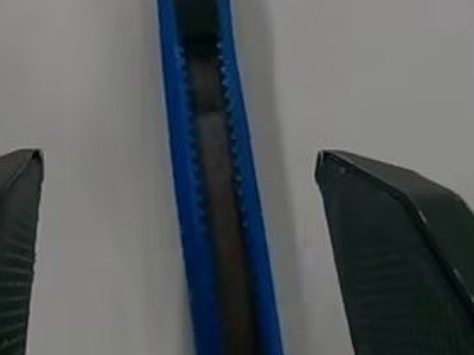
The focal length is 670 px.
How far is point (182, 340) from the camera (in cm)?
11.6
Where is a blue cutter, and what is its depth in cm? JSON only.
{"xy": [216, 199], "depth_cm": 12.4}
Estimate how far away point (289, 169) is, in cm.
12.5
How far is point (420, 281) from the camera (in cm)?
7.0
